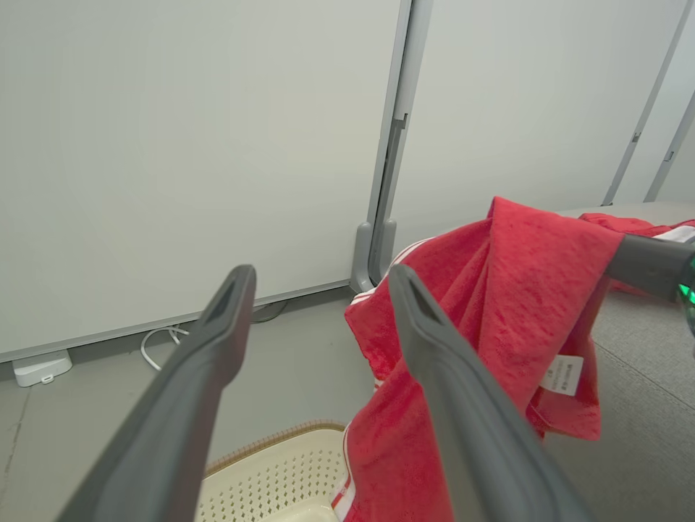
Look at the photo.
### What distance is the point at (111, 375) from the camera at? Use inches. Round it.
27 in.

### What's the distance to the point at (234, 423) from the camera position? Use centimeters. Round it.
63 cm.

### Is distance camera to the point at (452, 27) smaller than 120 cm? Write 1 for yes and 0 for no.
1

